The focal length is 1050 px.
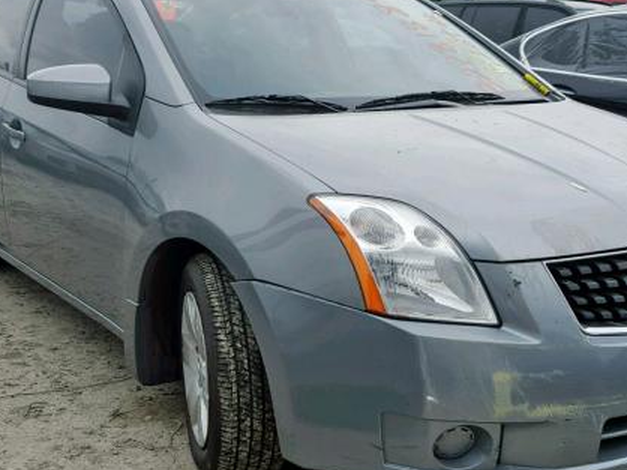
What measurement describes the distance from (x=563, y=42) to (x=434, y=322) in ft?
15.7

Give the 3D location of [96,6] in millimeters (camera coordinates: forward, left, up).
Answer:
(3815, 786, 827)

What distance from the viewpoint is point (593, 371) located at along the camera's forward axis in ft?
8.01

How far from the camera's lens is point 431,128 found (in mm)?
3170

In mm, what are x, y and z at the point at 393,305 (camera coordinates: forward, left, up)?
(2449, -188, -165)

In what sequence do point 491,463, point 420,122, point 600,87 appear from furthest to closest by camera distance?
point 600,87, point 420,122, point 491,463

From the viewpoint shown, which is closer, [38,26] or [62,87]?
[62,87]

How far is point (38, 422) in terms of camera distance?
3.54 metres

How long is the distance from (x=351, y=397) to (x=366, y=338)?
0.52ft

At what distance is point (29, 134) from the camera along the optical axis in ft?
13.1

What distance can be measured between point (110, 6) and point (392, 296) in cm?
180

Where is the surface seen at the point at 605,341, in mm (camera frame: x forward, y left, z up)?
(2470, -692, -252)

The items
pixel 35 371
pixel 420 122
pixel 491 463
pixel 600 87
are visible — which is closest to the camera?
pixel 491 463

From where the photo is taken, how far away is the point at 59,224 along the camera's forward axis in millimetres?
3816

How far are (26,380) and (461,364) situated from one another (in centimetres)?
209

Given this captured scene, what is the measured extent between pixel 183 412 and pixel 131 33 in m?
1.31

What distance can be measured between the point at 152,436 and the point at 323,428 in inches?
41.1

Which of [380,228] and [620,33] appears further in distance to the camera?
[620,33]

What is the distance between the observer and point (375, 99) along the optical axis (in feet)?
11.2

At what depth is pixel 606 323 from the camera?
8.24 ft

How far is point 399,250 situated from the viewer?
2509mm

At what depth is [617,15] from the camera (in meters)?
6.55

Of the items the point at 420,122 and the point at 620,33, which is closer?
the point at 420,122
